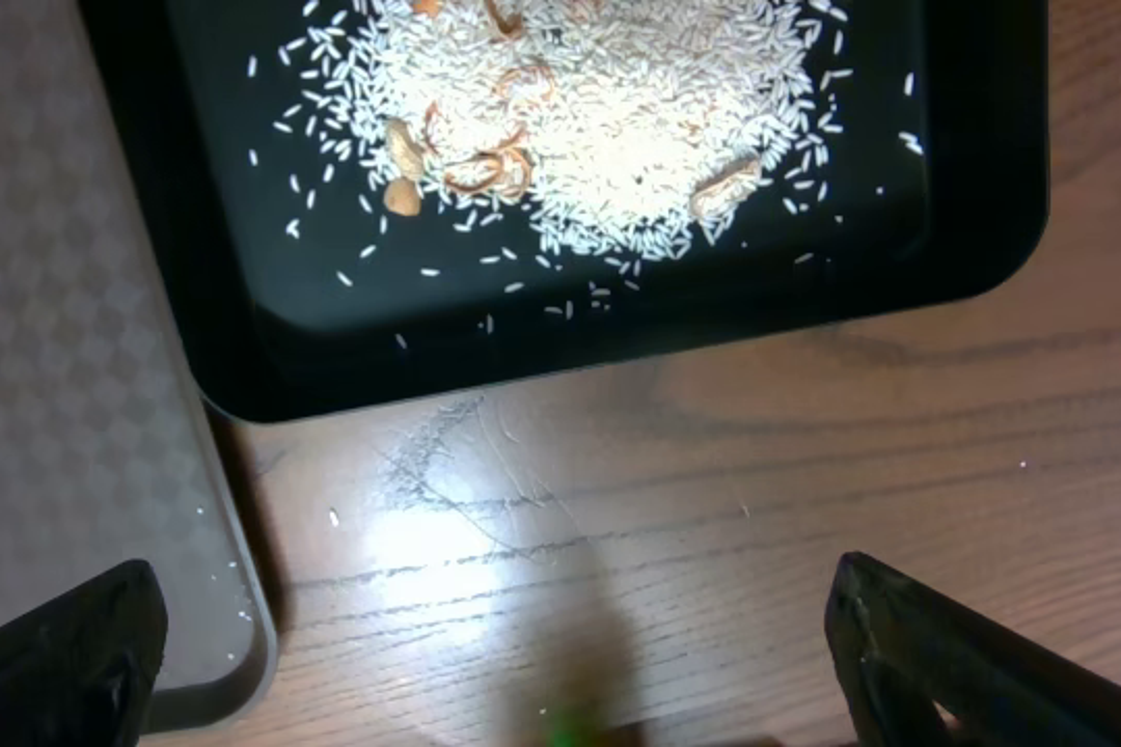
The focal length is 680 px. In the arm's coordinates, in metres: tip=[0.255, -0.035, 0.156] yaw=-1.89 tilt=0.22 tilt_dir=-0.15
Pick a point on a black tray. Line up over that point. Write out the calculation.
Black tray: at (295, 355)
Going straight down, the gripper lands at: (498, 387)
Gap right in the picture ≈ -0.079 m
Gap up in the picture ≈ 0.004 m
Picture right, in the arm's axes = (cos(yaw), sin(yaw)) = (cos(-1.89), sin(-1.89)) = (-0.314, -0.949)
Picture up, in the arm's axes = (-sin(yaw), cos(yaw)) = (0.949, -0.314)
Move = gap right * picture right + gap up * picture up = -0.079 * (-0.314, -0.949) + 0.004 * (0.949, -0.314) = (0.029, 0.074) m
Target = tip + move = (0.255, -0.035) + (0.029, 0.074) = (0.284, 0.039) m
Length of the move = sqrt(0.029^2 + 0.074^2) = 0.079 m
Lined up before moving (within 0.02 m)? 0.079 >= 0.02, so no
